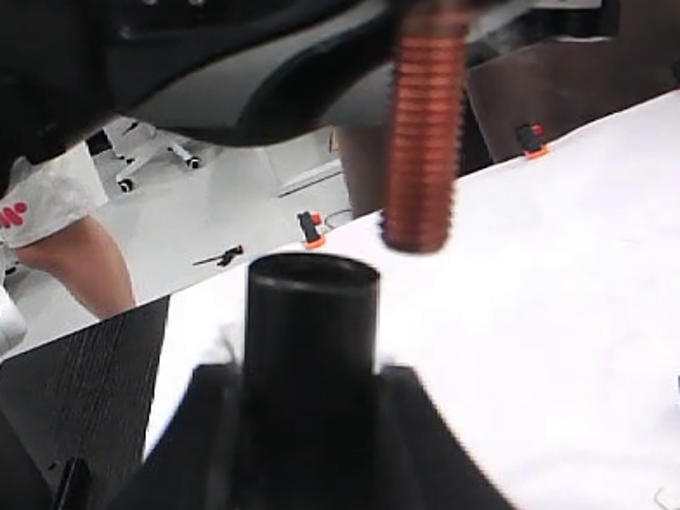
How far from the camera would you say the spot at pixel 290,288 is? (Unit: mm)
101
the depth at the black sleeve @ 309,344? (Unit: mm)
102
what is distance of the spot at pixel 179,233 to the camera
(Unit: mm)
3011
